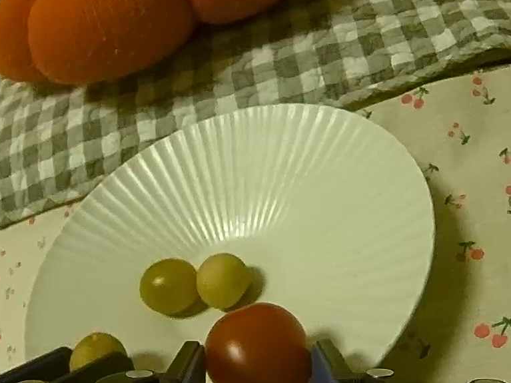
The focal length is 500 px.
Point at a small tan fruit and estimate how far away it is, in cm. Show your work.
Location: (224, 280)
Endpoints: (206, 304), (237, 257)
Size in pixels = √((237 - 206)² + (304 - 257)²) = 56 px
Physical size ≈ 2.7 cm
Depth = focal length · physical size / size in pixels = 500 · 2.7 / 56 = 24.1 cm
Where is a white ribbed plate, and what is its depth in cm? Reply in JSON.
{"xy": [324, 166], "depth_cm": 25.8}
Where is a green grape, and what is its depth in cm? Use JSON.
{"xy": [167, 286], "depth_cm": 24.5}
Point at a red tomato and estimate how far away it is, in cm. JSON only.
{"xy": [258, 357], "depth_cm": 13.6}
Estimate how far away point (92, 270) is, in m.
0.272
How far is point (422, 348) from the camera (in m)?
0.199
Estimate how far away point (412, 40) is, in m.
0.298
